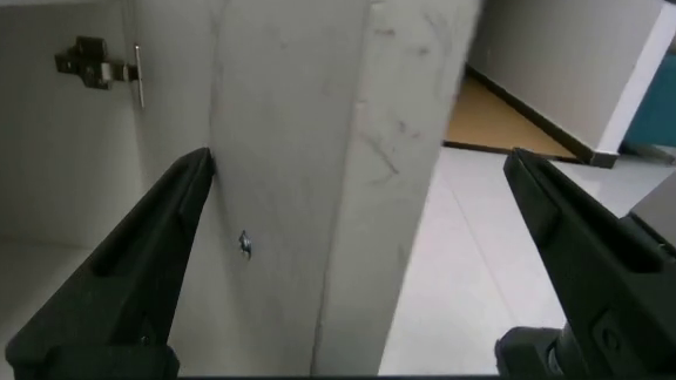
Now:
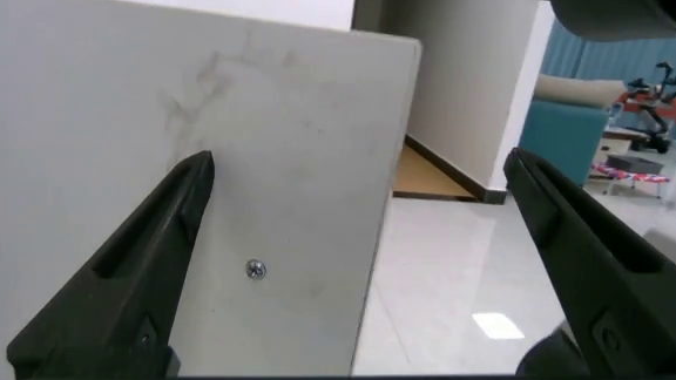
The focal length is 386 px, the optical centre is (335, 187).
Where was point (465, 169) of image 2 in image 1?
[571, 129]
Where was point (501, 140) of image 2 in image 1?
[620, 98]
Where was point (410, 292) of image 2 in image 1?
[506, 242]
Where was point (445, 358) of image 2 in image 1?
[539, 302]
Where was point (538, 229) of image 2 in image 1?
on the gripper
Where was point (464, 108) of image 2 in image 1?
[579, 63]
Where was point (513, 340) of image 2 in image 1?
hidden
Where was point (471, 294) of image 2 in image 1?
hidden
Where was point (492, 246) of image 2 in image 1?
hidden
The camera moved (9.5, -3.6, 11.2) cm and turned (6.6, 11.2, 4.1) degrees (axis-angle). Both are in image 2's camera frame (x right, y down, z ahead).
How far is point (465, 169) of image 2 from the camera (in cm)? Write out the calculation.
Same point in image 1: (571, 129)
Lens distortion: small
Corrected for the turn = (571, 129) rotated by (-6.6, -11.2, -4.1) degrees = (473, 165)
Disparity in x = 473 - 465 = 8 px, too small to triangulate
Depth ≈ 209.0 cm
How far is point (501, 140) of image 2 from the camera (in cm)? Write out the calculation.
Same point in image 1: (620, 98)
Lens distortion: small
Corrected for the turn = (620, 98) rotated by (-6.6, -11.2, -4.1) degrees = (508, 136)
Disparity in x = 508 - 501 = 7 px, too small to triangulate
Depth ≈ 180.0 cm
